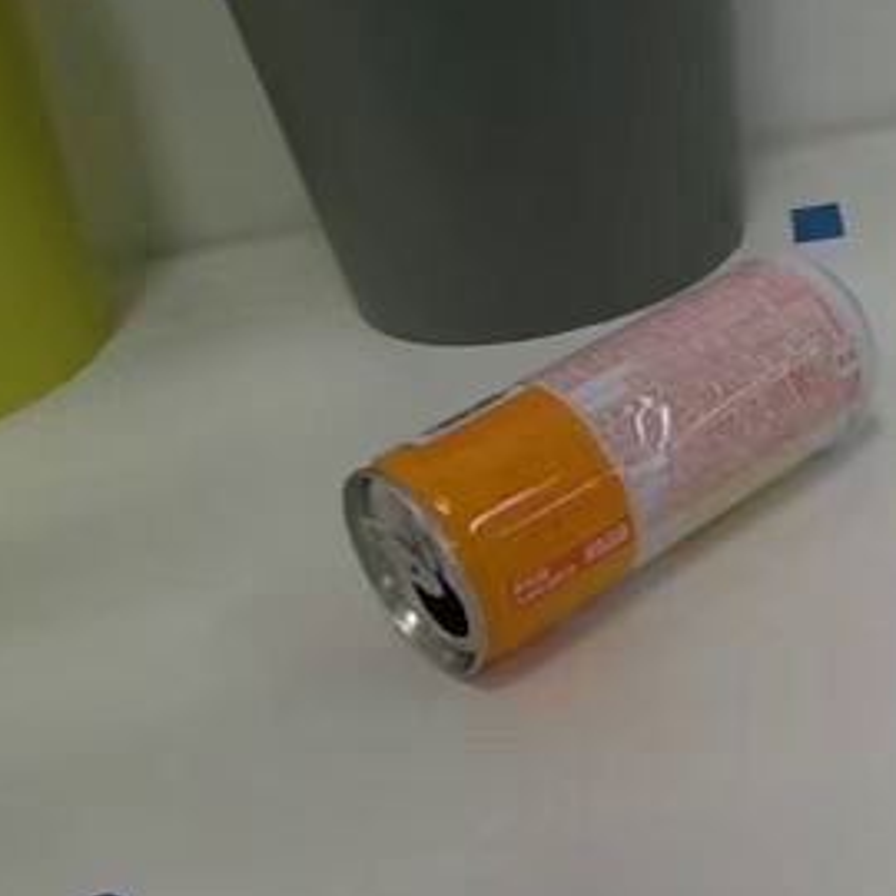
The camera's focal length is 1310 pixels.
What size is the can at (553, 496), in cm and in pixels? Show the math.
Real size ~ 13.8 cm
Edges: (379, 590), (868, 329)
Size in the image = sqrt((868 - 379)**2 + (590 - 329)**2) = 554 px
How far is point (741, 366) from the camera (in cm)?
31.1
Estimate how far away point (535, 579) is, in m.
0.279
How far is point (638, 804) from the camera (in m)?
0.256
